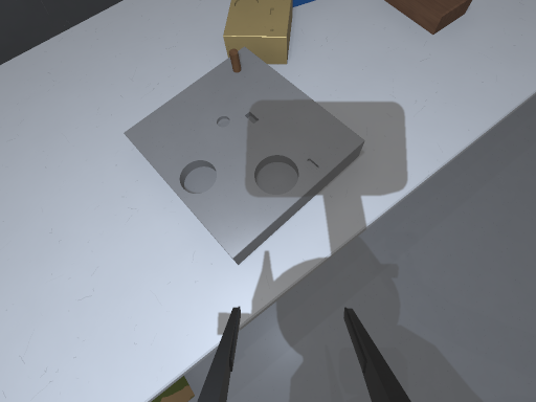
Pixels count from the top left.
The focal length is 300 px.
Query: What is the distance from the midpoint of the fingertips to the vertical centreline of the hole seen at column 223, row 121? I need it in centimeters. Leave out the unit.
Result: 23
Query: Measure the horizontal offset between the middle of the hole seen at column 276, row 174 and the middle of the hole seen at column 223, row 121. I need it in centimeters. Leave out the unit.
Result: 10
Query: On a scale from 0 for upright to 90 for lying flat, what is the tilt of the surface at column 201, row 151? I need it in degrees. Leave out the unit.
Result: 90
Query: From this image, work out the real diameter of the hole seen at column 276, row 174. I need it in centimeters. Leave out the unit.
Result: 5
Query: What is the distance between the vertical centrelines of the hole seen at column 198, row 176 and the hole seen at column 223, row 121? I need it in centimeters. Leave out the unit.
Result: 8
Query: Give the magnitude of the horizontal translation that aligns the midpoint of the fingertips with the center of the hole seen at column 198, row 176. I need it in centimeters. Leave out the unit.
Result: 18
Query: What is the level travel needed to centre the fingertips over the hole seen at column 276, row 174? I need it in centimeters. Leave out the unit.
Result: 15
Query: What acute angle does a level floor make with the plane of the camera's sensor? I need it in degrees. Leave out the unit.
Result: 22
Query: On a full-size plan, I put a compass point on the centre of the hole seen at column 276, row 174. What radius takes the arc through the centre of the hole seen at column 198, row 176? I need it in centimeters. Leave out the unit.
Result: 9
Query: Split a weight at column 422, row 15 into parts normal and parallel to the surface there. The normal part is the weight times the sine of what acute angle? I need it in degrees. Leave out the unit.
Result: 0
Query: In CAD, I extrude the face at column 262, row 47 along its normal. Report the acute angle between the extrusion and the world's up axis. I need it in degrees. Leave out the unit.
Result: 90
